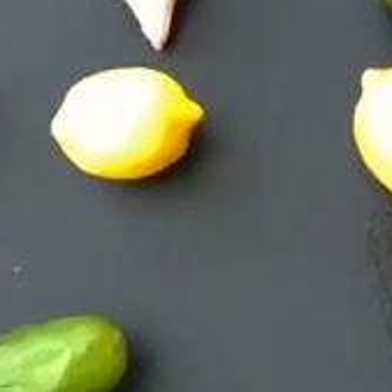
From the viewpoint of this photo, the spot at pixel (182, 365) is 34 centimeters away.
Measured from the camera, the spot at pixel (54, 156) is 39 centimeters away.
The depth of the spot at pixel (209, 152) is 36 centimeters.
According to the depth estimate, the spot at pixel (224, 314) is 34 centimeters from the camera.
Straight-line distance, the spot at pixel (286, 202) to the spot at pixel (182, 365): 8 centimeters.
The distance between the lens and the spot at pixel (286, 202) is 35 centimeters.
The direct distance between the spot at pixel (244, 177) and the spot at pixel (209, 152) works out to 2 centimeters.
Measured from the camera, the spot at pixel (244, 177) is 35 centimeters away.
